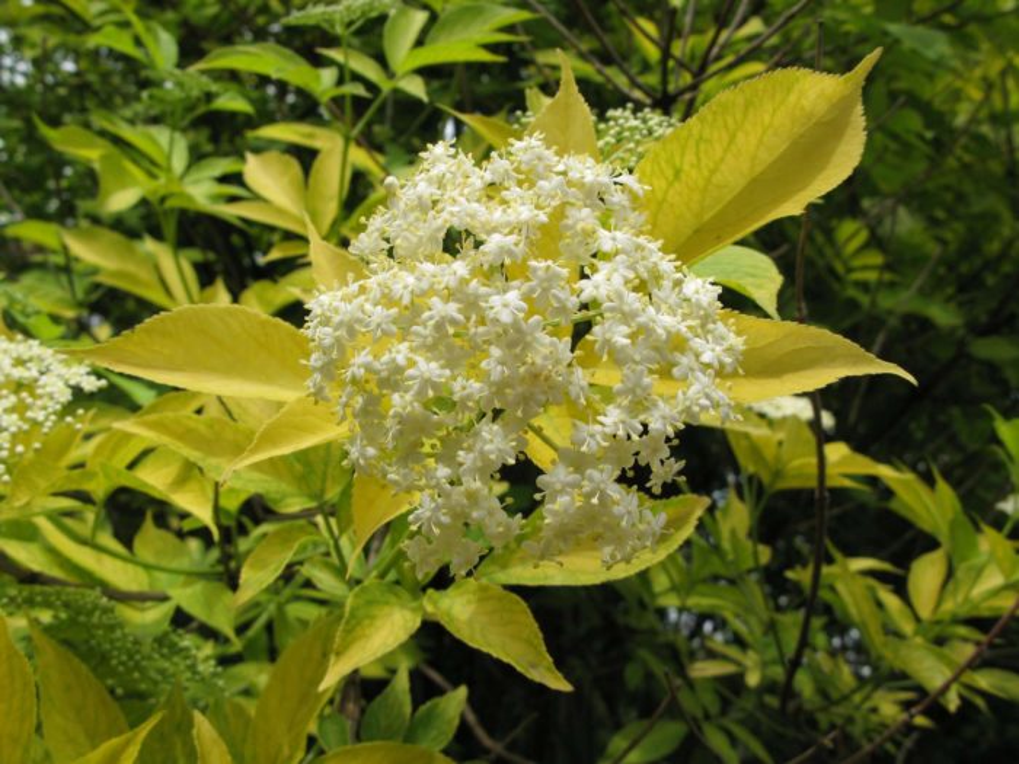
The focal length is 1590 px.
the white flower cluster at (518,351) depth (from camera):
32.9 centimetres
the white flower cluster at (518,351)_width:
9.7 centimetres
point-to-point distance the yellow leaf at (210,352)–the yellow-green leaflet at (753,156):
12.8 centimetres
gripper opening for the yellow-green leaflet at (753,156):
3.1 centimetres
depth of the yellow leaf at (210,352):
35.3 centimetres
